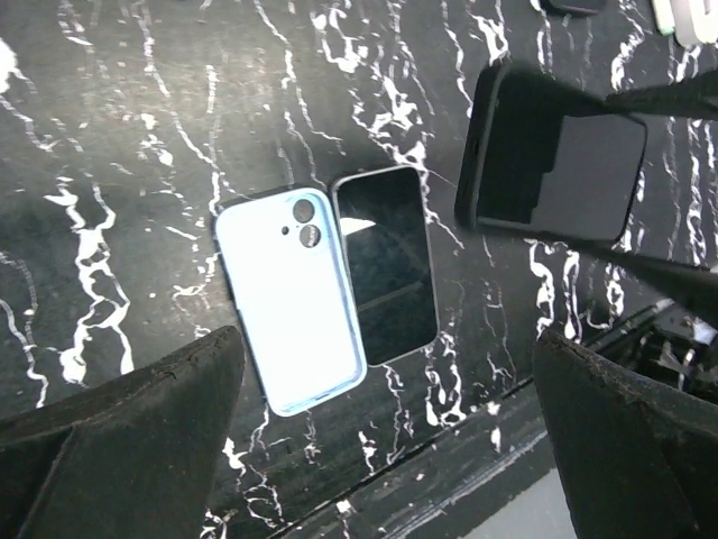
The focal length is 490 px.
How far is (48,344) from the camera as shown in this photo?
282 mm

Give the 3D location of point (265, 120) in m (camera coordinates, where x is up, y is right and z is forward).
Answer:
(0.094, -0.058, 0.312)

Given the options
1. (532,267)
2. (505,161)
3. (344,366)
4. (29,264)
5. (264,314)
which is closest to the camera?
(505,161)

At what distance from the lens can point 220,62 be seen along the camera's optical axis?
0.294 metres

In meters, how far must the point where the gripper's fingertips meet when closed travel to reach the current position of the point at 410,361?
0.259

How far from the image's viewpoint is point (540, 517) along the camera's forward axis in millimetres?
521

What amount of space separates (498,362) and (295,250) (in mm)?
230

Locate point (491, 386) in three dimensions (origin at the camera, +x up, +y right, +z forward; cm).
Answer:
(-11.0, 12.5, 44.7)

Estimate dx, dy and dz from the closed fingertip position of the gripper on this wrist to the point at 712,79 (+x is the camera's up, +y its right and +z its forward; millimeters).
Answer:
(102, 145, 50)

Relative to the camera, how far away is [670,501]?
0.071 metres

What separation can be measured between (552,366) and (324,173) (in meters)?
0.241

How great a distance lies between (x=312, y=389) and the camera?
0.358 meters

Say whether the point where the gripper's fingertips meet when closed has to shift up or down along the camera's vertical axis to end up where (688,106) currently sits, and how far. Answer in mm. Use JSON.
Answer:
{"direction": "up", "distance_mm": 96}

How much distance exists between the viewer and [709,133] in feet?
1.762

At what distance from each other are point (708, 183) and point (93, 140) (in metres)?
0.635

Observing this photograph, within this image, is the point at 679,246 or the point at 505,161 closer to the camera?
the point at 505,161

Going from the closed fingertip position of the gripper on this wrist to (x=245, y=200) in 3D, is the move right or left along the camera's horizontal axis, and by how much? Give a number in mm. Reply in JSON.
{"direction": "left", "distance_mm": 80}

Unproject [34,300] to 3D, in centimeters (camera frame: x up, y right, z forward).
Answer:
(-1.7, -17.6, 27.5)

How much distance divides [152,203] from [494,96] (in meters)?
0.203

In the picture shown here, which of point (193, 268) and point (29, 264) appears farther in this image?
point (193, 268)

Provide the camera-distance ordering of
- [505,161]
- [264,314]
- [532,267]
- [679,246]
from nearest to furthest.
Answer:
[505,161], [264,314], [532,267], [679,246]

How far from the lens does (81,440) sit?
7.5cm

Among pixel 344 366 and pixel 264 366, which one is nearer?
pixel 264 366

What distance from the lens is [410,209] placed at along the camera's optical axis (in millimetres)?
365

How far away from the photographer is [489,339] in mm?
436

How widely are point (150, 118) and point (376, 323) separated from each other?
0.202m

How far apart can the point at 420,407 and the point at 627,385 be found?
13.24 inches
